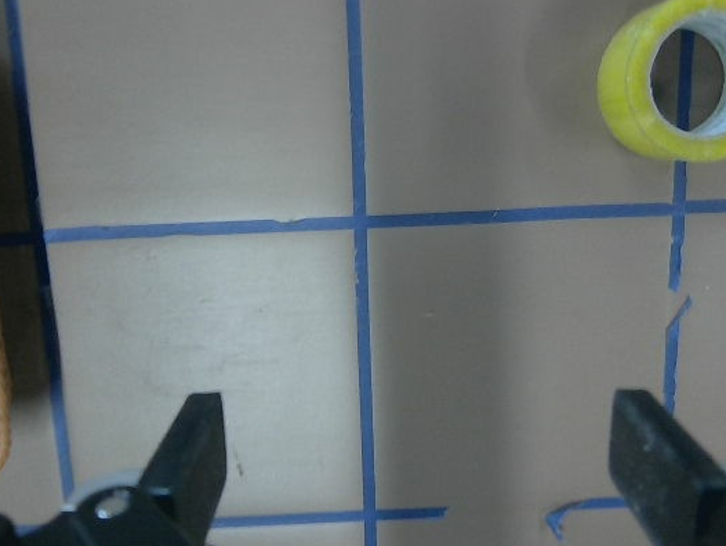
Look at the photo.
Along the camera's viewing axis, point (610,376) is 506 mm out.
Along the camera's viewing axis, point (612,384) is 507 mm out.
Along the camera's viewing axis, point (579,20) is 453 mm out.
